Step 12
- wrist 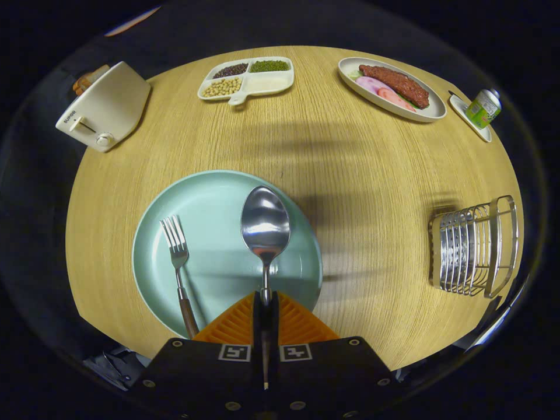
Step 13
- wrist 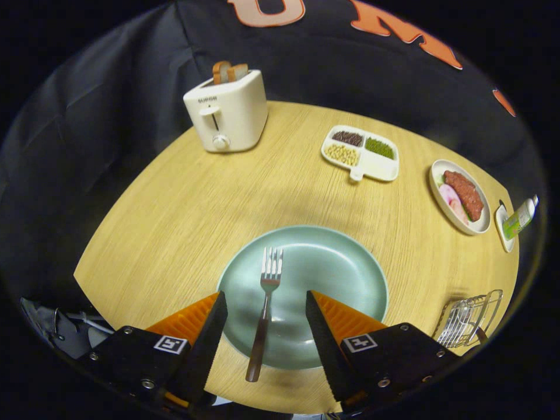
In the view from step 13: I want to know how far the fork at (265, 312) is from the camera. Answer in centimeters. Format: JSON {"result_cm": 19.0}
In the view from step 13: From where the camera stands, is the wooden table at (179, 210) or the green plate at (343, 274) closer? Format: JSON {"result": "green plate"}
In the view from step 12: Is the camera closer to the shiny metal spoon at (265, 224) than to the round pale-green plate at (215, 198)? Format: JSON {"result": true}
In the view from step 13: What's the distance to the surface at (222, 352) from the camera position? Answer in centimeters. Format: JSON {"result_cm": 17.5}
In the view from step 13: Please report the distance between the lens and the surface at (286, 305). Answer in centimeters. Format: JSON {"result_cm": 20.9}
